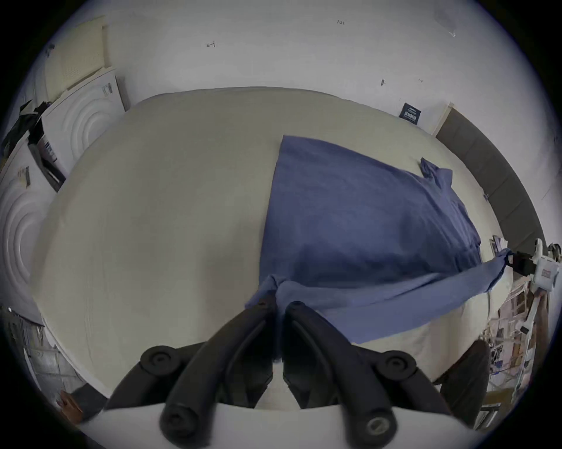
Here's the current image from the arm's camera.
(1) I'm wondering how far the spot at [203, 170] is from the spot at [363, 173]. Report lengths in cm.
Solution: 30.6cm
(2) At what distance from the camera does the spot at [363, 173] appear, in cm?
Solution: 29.5cm
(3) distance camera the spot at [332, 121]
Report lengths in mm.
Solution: 459mm
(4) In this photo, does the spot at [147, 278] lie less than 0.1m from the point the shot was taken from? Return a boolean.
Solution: false
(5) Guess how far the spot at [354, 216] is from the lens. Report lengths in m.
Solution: 0.243m
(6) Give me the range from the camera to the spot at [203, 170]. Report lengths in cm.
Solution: 27.0cm
